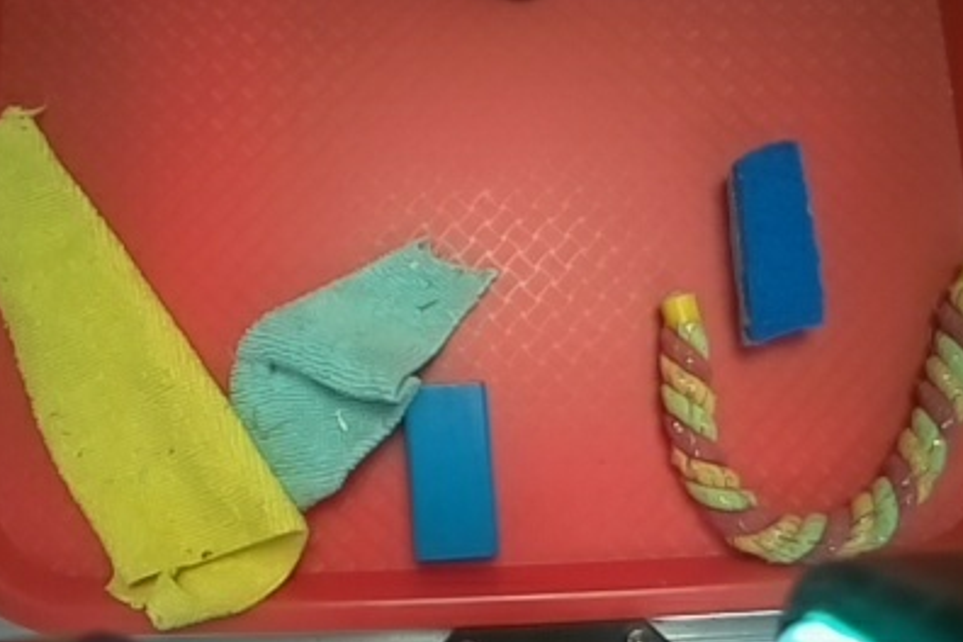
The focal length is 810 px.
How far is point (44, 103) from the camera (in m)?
0.303
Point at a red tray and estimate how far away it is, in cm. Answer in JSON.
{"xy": [482, 74], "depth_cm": 30.9}
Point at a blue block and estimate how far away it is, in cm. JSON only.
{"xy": [776, 241], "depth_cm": 28.9}
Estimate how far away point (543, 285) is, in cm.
30.2
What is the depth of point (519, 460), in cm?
29.7
